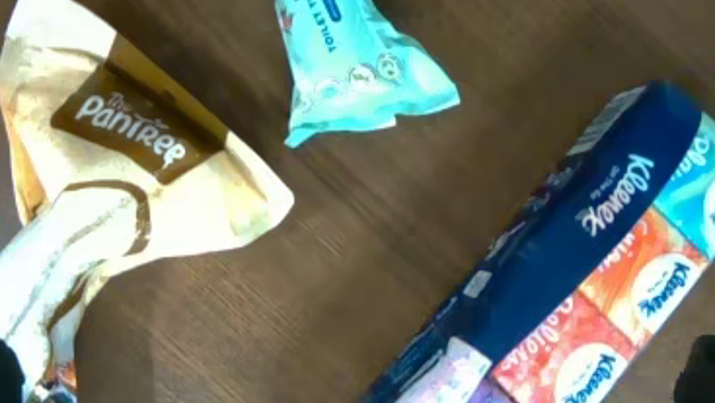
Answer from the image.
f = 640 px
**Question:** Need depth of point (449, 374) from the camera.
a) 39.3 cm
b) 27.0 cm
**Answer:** b

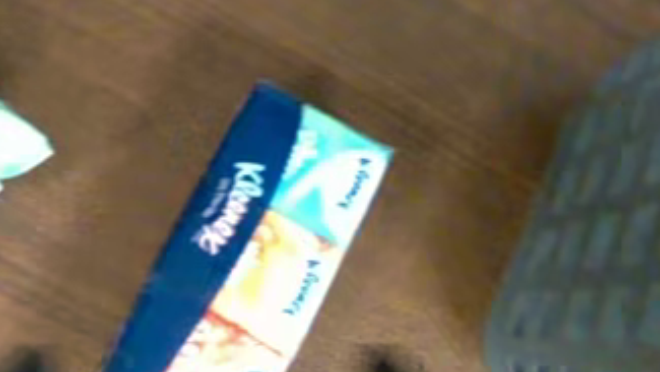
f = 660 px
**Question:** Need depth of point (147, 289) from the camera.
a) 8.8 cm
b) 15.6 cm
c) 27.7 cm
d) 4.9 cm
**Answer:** c

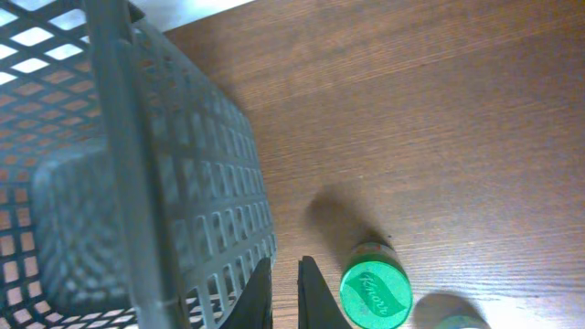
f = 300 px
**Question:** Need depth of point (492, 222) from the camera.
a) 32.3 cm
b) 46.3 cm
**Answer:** a

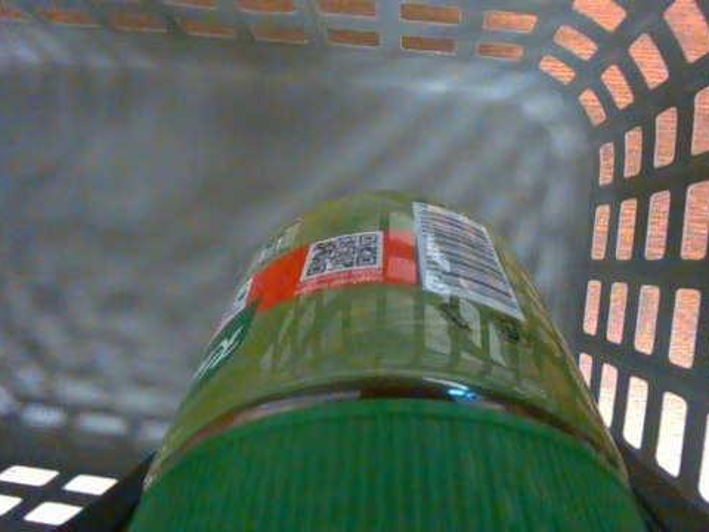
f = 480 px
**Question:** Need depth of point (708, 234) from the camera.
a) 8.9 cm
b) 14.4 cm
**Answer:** b

